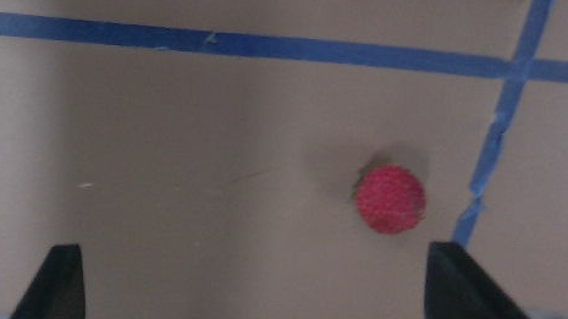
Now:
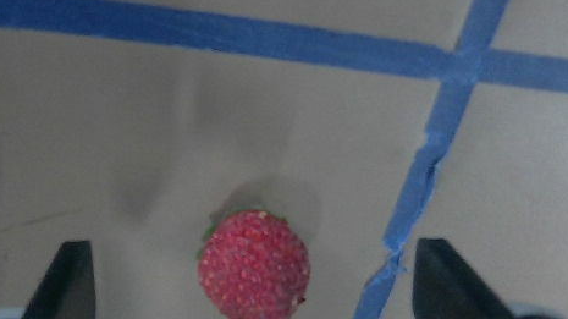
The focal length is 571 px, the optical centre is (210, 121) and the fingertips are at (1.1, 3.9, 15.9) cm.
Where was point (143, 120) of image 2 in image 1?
[323, 110]
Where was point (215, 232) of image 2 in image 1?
[364, 178]
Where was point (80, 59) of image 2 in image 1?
[292, 74]
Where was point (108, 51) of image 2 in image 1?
[308, 69]
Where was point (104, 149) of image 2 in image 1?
[299, 129]
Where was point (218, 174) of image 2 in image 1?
[364, 143]
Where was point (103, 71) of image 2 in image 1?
[304, 80]
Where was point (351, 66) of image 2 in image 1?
[447, 72]
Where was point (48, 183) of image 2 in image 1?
[264, 151]
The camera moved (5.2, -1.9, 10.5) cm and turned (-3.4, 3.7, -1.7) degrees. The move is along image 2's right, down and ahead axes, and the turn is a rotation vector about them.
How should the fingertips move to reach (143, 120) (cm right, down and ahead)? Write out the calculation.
Same point in image 1: (323, 110)
Lens distortion: small
Corrected for the turn = (323, 110) rotated by (3.4, -3.7, 1.7) degrees = (286, 79)
Parallax in x = 286 − 143 = 143 px
Pixels from centre = 286 − 210 = 76 px
Depth = (focal length × move right − pixels from centre × move ahead) ÷ parallax = (571 × 5.2 − 76 × 10.5) ÷ 143 = (2969.2 − 798) ÷ 143 = 2171.2 ÷ 143 = 15.2 cm
Right of the camera = (x − centre x) × depth ÷ focal length = (143 − 210) × 15.2 ÷ 571 = -1.8 cm
Down from the camera = (y − centre y) × depth ÷ focal length = (120 − 121) × 15.2 ÷ 571 = 0.0 cm
From the fingertips = (right, down, depth) − fingertips = (-1.8, 0.0, 15.2) − (1.1, 3.9, 15.9) = (-2.9, -3.9, -0.7) cm
Between the fingers? no
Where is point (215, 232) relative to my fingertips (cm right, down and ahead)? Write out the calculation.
Same point in image 1: (364, 178)
Lens distortion: small
Corrected for the turn = (364, 178) rotated by (3.4, -3.7, 1.7) degrees = (323, 147)
Parallax in x = 323 − 215 = 108 px
Pixels from centre = 323 − 210 = 113 px
Depth = (focal length × move right − pixels from centre × move ahead) ÷ parallax = (571 × 5.2 − 113 × 10.5) ÷ 108 = (2969.2 − 1186.5) ÷ 108 = 1782.7 ÷ 108 = 16.5 cm
Right of the camera = (x − centre x) × depth ÷ focal length = (215 − 210) × 16.5 ÷ 571 = 0.1 cm
Down from the camera = (y − centre y) × depth ÷ focal length = (232 − 121) × 16.5 ÷ 571 = 3.2 cm
From the fingertips = (right, down, depth) − fingertips = (0.1, 3.2, 16.5) − (1.1, 3.9, 15.9) = (-1.0, -0.7, 0.6) cm
Between the fingers? maybe
